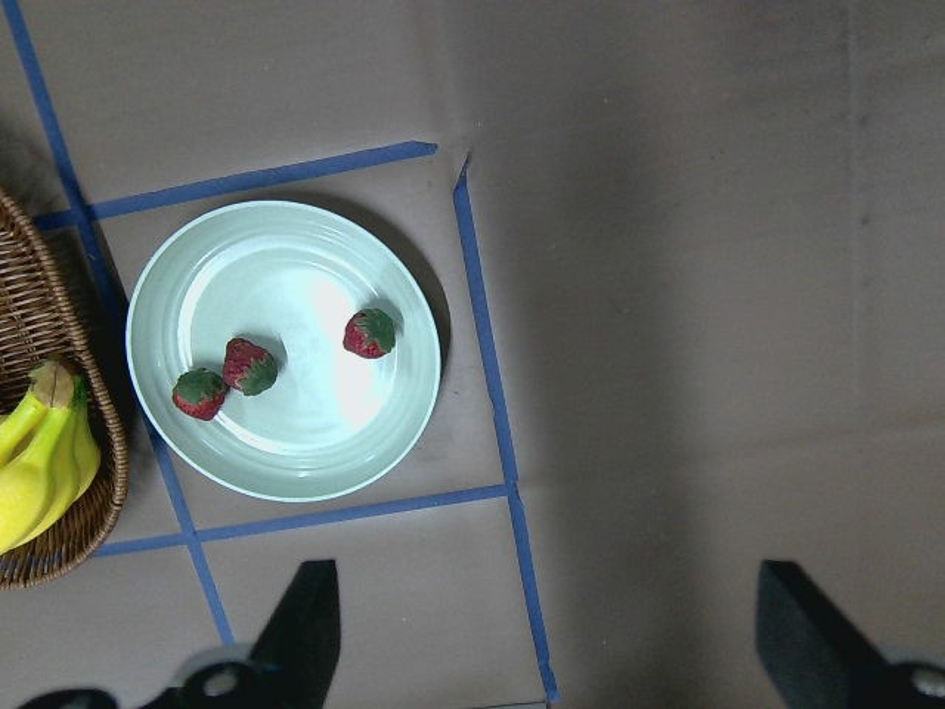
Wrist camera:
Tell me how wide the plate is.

0.196m

